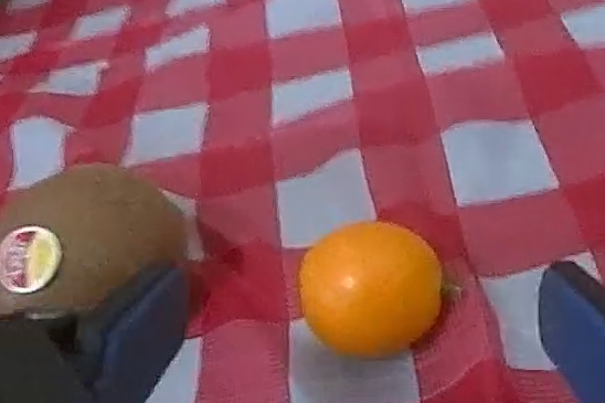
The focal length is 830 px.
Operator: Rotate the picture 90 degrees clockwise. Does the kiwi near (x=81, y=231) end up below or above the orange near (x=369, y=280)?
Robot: above
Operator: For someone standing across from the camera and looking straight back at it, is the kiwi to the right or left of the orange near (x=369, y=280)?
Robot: right
